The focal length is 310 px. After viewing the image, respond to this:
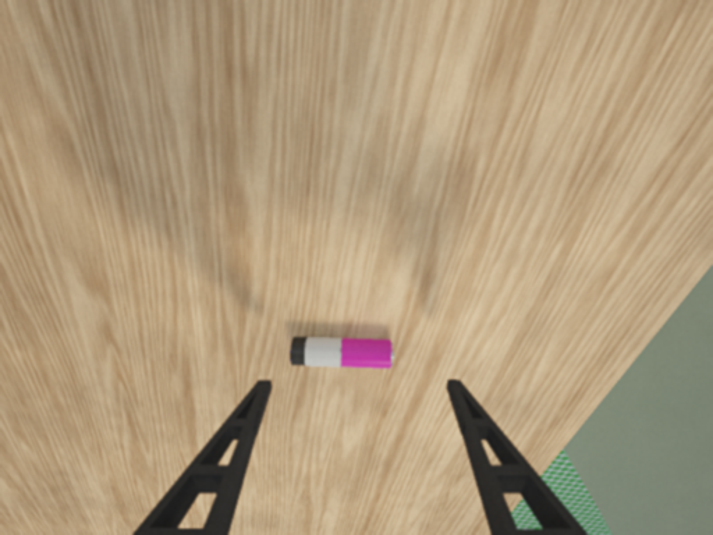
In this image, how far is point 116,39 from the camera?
4.09 inches

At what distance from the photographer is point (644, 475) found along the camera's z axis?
1.571 ft

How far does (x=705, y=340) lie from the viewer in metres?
0.430

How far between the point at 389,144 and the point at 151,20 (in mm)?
88

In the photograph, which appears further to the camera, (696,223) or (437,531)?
(437,531)

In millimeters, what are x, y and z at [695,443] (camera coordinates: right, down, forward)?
(463, 240, 422)

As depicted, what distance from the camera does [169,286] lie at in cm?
14.9

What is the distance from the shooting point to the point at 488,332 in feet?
0.516

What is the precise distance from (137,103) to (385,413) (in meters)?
0.193

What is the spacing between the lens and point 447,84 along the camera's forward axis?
107mm

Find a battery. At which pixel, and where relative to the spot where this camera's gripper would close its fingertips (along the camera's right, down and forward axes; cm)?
(341,353), offset (-0.8, -1.0, 1.2)

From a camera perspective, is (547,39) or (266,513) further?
(266,513)

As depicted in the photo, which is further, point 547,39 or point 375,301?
point 375,301

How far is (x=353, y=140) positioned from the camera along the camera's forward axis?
0.116 metres

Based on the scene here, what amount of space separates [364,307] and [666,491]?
613 mm

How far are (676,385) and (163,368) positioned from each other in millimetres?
656

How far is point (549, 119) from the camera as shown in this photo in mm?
111

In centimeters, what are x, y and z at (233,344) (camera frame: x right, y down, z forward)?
(-6.6, 4.2, 16.6)
